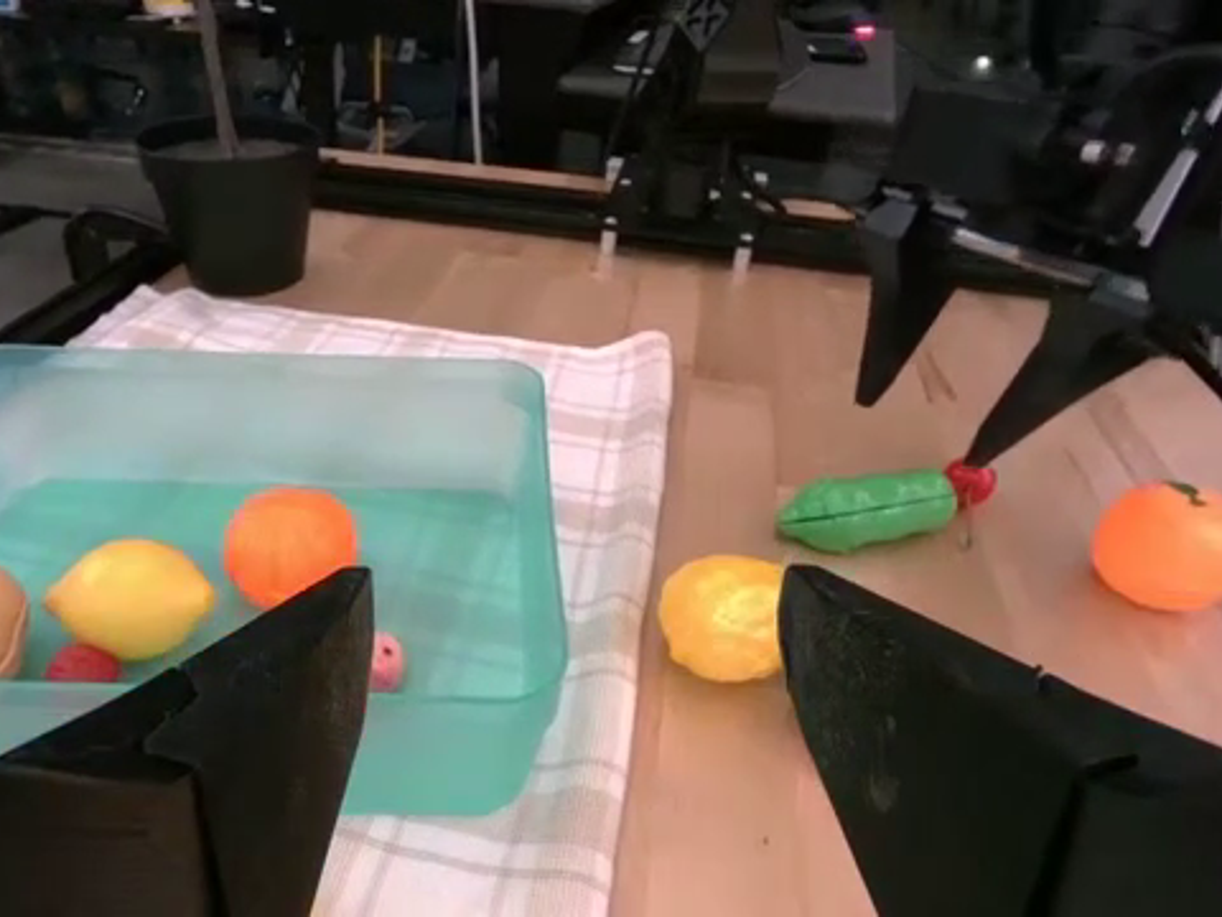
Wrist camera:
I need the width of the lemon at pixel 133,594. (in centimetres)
Close to 4.4 cm.
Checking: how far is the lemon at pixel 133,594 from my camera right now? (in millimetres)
It's about 283 mm away.
